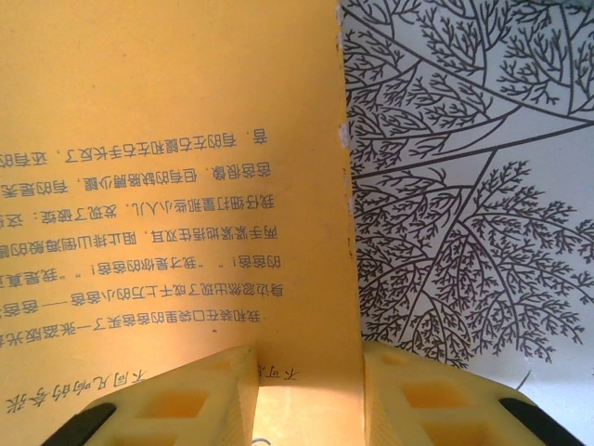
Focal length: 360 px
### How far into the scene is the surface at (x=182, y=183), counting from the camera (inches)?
Around 3.3 inches.

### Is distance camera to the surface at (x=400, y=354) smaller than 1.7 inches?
no

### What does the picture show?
A robot's gripper is over a printed surface with upside-down Chinese text on an orange-yellow area and dark branching tree-like drawings on a pale area.

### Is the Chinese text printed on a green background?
No, the Chinese text is on an orange-yellow background.

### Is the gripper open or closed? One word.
Open

